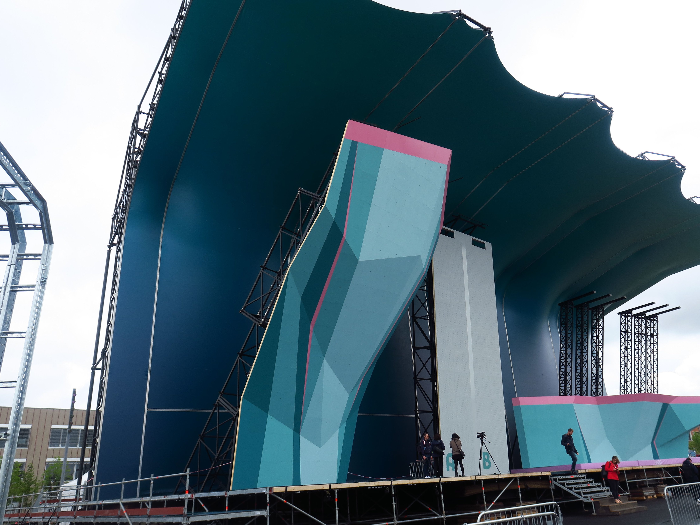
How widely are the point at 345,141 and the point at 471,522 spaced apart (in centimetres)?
972

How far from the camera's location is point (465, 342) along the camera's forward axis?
63.4ft

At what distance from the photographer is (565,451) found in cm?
2153

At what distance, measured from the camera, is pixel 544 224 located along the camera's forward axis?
24.6 m

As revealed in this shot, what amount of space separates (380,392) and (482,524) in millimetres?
14559

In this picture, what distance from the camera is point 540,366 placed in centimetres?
2929

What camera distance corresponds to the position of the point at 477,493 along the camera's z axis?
50.3 ft

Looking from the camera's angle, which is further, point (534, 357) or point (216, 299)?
point (534, 357)

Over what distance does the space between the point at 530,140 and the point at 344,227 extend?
10874 mm

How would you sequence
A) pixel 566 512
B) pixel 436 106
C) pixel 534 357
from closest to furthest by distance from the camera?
pixel 566 512, pixel 436 106, pixel 534 357

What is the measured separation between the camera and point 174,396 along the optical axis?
16679 millimetres

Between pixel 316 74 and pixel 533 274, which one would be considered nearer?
pixel 316 74

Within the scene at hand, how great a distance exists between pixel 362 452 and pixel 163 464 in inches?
290

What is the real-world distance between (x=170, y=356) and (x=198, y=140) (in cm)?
752

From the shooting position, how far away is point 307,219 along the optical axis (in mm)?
14673

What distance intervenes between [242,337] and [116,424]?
16.1 feet

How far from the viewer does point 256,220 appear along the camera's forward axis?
19.4 m

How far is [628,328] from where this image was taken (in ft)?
123

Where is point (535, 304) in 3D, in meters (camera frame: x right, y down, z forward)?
(11.62, 2.64, 30.18)

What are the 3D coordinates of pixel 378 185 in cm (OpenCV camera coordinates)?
(77, -202, 1286)

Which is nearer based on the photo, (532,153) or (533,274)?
(532,153)

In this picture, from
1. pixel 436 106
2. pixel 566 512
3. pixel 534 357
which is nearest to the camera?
pixel 566 512

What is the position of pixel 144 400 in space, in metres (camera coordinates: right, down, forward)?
(-6.69, 4.51, 16.20)
